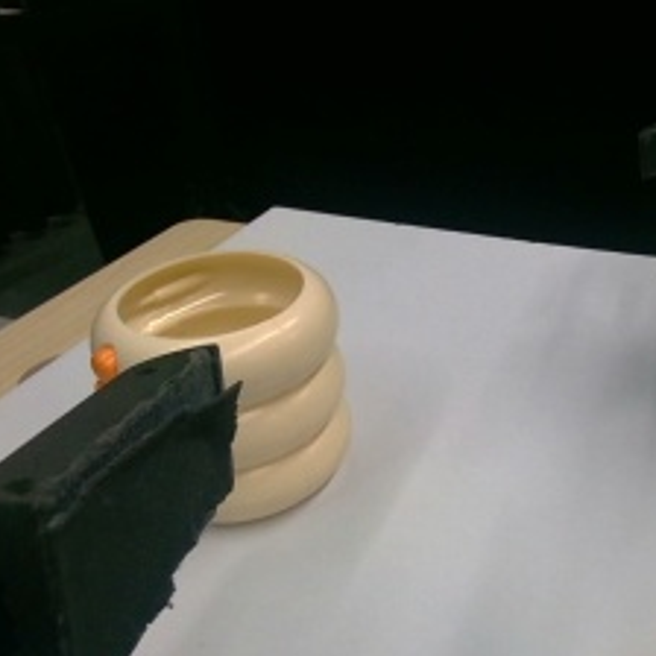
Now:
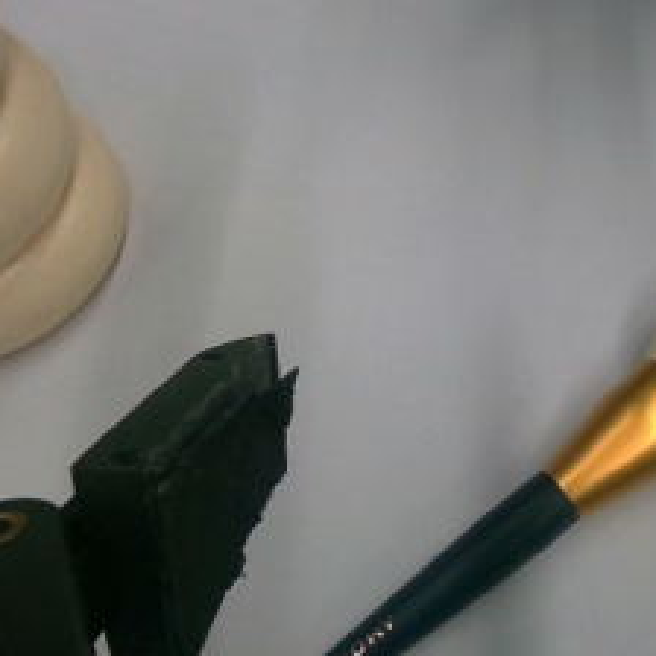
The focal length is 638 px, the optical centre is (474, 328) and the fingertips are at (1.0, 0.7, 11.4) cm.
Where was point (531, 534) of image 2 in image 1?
out of view
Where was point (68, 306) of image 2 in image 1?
[288, 501]
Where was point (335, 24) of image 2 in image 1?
[515, 373]
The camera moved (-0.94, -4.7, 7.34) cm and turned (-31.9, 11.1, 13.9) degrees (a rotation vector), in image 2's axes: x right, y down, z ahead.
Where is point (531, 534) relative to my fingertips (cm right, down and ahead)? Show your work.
Match in image 1: out of view, so can't triangulate
Depth by eye: about 17.1 cm
Right of the camera = (x - centre x) * depth / focal length = (531 - 474) * 17.1 / 638 = 1.5 cm
Down from the camera = (y - centre y) * depth / focal length = (534 - 328) * 17.1 / 638 = 5.5 cm
Offset = (right, down, depth) - fingertips = (1.5, 5.5, 17.1) - (1.0, 0.7, 11.4) = (0.5, 4.8, 5.7) cm
Between the fingers? no
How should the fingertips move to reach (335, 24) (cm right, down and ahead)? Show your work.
Match in image 1: (515, 373)
Lens distortion: small, but the shift is too small to rely on once the turn is undone
Depth by eye: about 26.9 cm
Right of the camera = (x - centre x) * depth / focal length = (335 - 474) * 26.9 / 638 = -5.9 cm
Down from the camera = (y - centre y) * depth / focal length = (24 - 328) * 26.9 / 638 = -12.8 cm
Offset = (right, down, depth) - fingertips = (-5.9, -12.8, 26.9) - (1.0, 0.7, 11.4) = (-6.9, -13.5, 15.5) cm
Between the fingers? no
